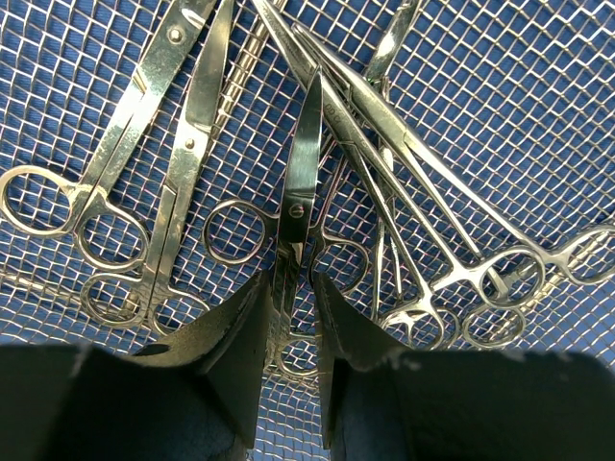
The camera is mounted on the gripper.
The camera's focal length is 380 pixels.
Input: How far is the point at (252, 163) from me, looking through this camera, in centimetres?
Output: Somewhere near 13.1 centimetres.
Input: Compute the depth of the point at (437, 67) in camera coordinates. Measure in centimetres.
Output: 11.8 centimetres from the camera.
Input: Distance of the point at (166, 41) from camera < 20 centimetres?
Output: yes
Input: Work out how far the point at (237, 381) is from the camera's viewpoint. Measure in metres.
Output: Looks like 0.083 metres.
